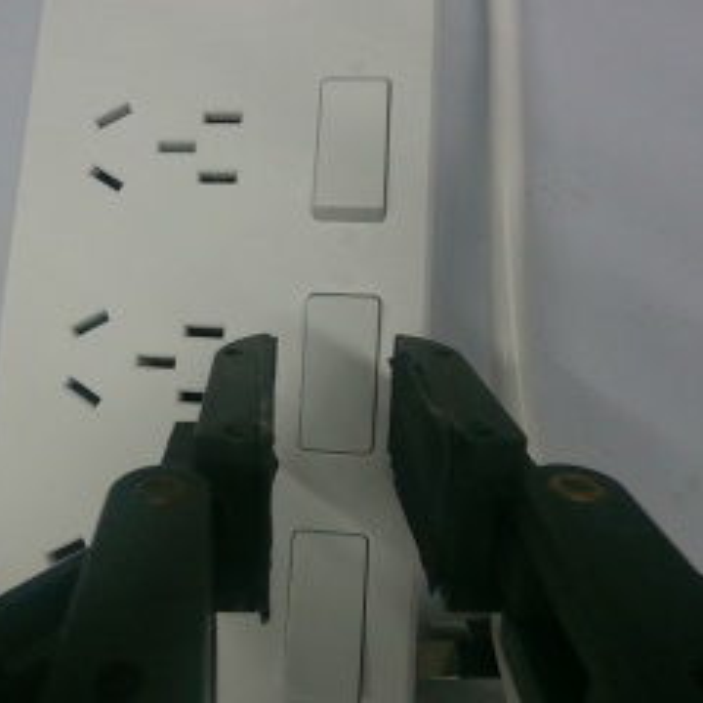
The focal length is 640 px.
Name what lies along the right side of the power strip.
A pale cable.
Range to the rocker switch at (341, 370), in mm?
About 118 millimeters.
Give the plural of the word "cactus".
Cacti or cactuses.
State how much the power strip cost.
Can't tell from the photo.
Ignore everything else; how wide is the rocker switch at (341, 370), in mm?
About 13 millimeters.
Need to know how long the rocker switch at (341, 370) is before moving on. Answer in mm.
About 29 millimeters.
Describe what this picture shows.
A dark two-jawed gripper is held open over a pale power strip with rocker switches and socket slots, with a pale cable running alongside it.
